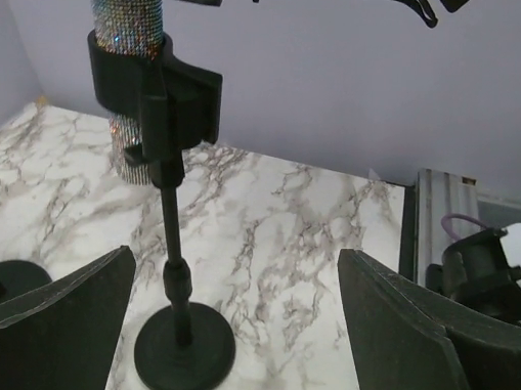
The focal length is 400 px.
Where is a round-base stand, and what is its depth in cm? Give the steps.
Pixel: (178, 372)
Edge pixels: (134, 351), (234, 351)
Apparent size = 234 − 134 = 100 px
Physical size ≈ 10.7 cm
Depth = focal length × physical size ÷ apparent size = 400 × 10.7 ÷ 100 = 42.8 cm
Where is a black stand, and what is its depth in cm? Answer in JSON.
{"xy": [3, 282], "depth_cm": 47.2}
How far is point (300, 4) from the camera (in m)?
0.558
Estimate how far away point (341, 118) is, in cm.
65.6
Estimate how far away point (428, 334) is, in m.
0.077
